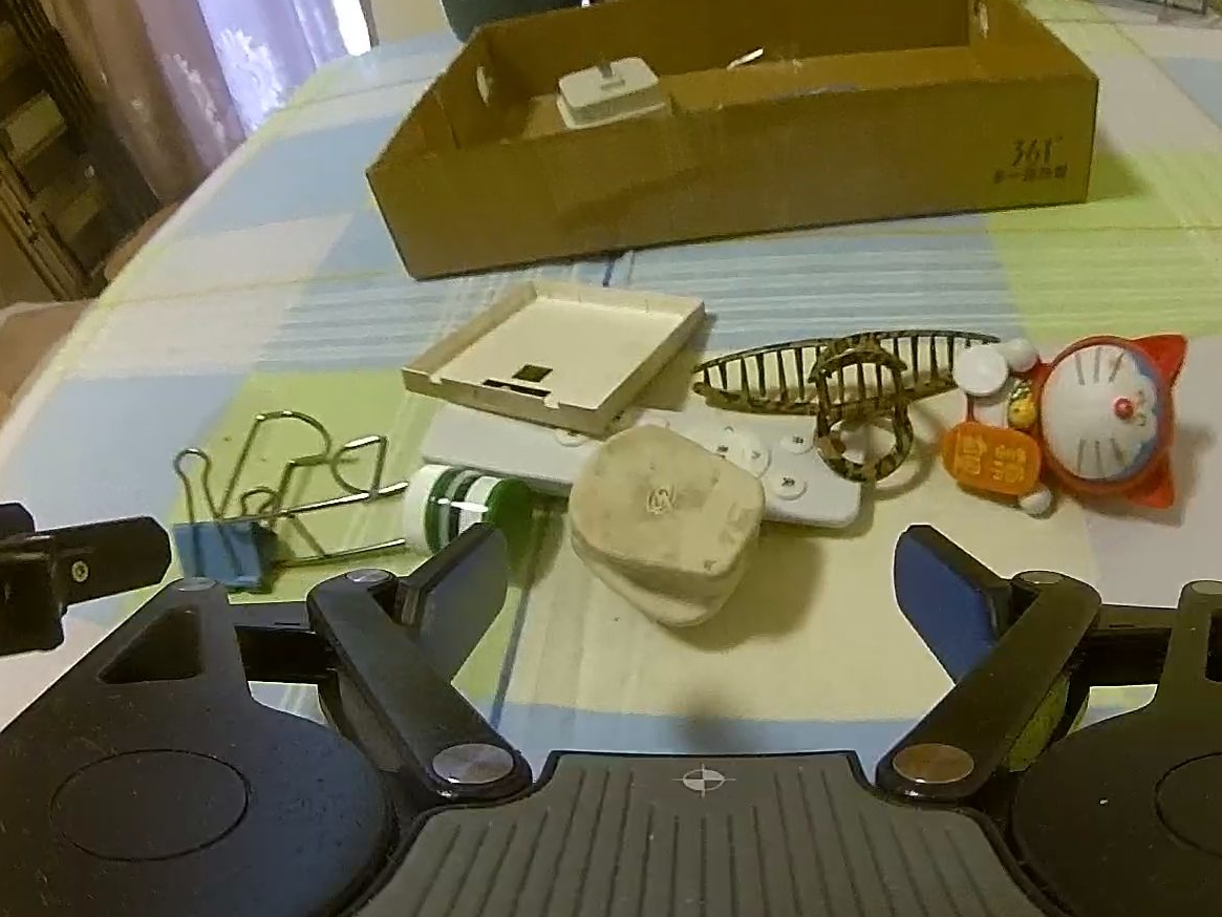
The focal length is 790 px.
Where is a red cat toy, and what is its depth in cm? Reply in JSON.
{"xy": [1092, 422], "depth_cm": 19.5}
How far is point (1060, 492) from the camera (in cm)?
22.3
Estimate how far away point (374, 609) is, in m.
0.082
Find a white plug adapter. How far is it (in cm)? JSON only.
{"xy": [611, 97], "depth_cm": 43.6}
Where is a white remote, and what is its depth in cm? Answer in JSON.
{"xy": [787, 463], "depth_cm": 23.9}
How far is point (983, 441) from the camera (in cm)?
22.0
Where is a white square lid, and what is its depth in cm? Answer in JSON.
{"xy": [561, 352], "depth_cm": 29.6}
